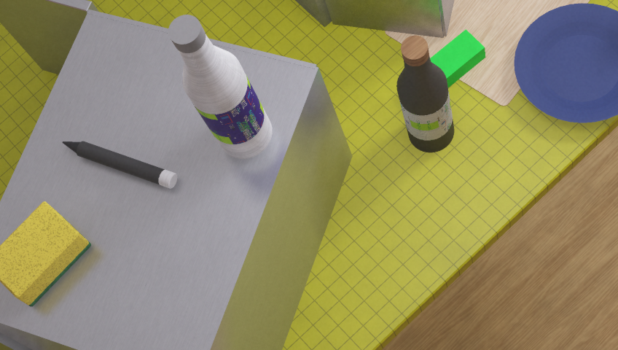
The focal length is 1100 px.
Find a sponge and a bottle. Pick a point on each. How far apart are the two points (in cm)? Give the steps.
Sponge: pixel (39, 254), depth: about 114.0 cm
Bottle: pixel (424, 98), depth: about 128.0 cm
Offset in the image plane: about 44.8 cm
Depth offset = 128.0 - 114.0 = 14.0 cm
Distance = sqrt(offset in the image plane^2 + depth offset^2) = sqrt(44.8^2 + 14.0^2) = 46.9 cm
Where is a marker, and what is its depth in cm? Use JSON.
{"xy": [123, 163], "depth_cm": 118.5}
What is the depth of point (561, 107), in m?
1.392
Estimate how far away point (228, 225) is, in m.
1.154
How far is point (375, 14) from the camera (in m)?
1.458
